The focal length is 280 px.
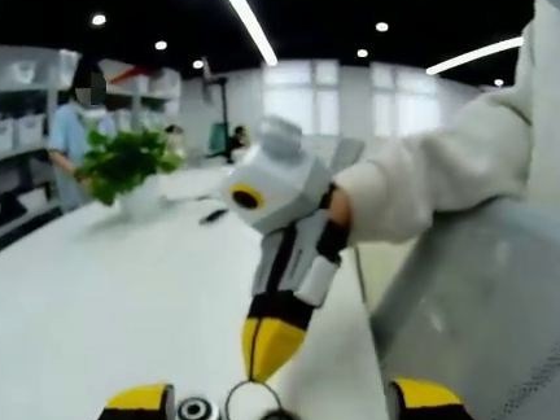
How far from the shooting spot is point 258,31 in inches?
131.73

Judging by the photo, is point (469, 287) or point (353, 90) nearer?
point (469, 287)

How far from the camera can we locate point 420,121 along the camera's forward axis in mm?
4889

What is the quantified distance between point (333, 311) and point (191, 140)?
5291 millimetres

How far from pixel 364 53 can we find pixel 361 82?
0.62 meters

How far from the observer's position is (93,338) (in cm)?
27.1

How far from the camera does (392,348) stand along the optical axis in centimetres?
27.2

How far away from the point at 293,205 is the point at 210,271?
29.2 centimetres

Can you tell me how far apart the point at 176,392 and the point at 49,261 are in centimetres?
59.2

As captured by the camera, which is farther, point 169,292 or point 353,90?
point 353,90

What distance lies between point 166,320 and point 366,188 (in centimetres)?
28.9

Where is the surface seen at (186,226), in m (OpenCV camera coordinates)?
(-0.244, 0.037, 0.690)

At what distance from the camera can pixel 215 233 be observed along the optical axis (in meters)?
0.62

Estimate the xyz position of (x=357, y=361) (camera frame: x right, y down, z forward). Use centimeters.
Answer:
(8.1, 15.2, 24.3)

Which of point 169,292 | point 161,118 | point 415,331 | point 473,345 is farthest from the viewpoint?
point 161,118

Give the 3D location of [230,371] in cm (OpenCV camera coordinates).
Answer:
(-5.1, 15.9, 23.8)

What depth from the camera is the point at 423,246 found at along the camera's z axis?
0.29 m

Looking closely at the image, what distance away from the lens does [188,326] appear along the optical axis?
1.009 feet

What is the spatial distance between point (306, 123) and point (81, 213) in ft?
15.40

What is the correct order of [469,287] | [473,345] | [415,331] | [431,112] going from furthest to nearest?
[431,112] > [415,331] > [469,287] > [473,345]

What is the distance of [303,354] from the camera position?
0.26 m

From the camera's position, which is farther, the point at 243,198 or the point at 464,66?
the point at 464,66

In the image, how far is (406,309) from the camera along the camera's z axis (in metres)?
0.28
